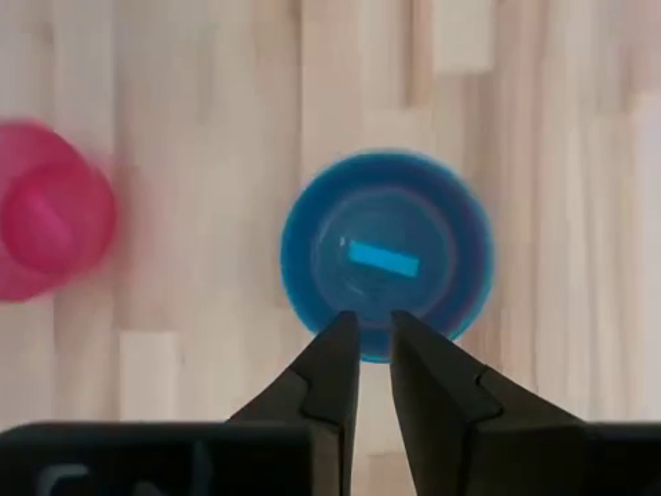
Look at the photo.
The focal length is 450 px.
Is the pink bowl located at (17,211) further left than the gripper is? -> yes
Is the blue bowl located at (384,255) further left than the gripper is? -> no
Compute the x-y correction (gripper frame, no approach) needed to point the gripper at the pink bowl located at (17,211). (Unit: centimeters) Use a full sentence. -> To center the pink bowl located at (17,211) on the tool axis, the gripper moves 24.6 centimeters to the left and 3.1 centimeters down.
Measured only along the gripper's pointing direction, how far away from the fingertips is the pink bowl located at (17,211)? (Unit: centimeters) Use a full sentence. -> The fingertips would draw even with the pink bowl located at (17,211) after a forward move of 21.8 centimeters.
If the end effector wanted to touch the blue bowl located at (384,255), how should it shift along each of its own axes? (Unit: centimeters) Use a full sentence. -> In gripper coordinates, the offset from the fingertips to the blue bowl located at (384,255) is 2.0 centimeters to the right, 5.1 centimeters down and 17.9 centimeters forward.
